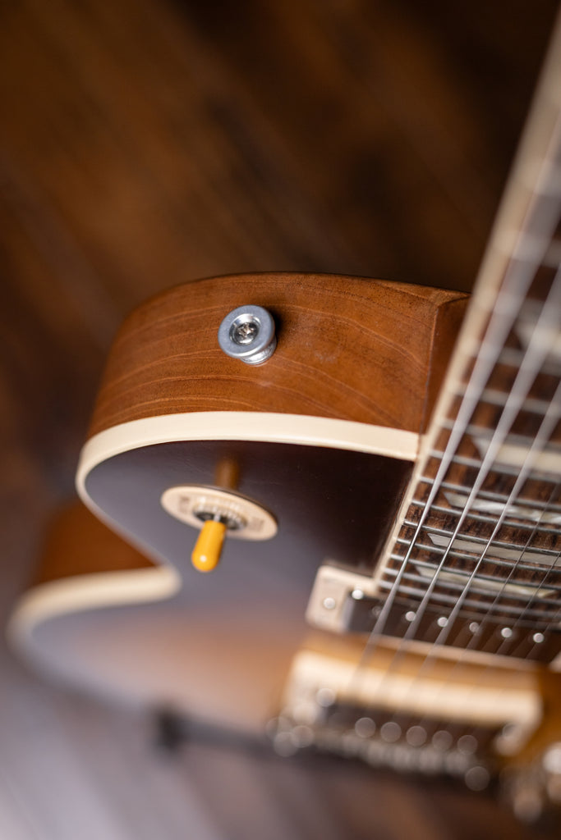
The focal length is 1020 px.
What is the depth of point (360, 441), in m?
0.259
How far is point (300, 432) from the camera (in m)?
0.260
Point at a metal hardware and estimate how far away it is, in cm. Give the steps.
Location: (248, 335)
Endpoints: (231, 312), (267, 358)
Apparent span = √((267 - 231)² + (358 - 312)²) = 58 px
Real span ≈ 1.5 cm
Distance from the camera = focal length · real span / apparent span = 1020 · 1.5 / 58 = 26.4 cm
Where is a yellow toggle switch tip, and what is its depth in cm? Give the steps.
Location: (209, 546)
Endpoints: (200, 571), (217, 522)
Apparent span = √((217 - 200)² + (571 - 522)²) = 52 px
Real span ≈ 1.5 cm
Distance from the camera = focal length · real span / apparent span = 1020 · 1.5 / 52 = 29.4 cm
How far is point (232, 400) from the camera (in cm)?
26.5
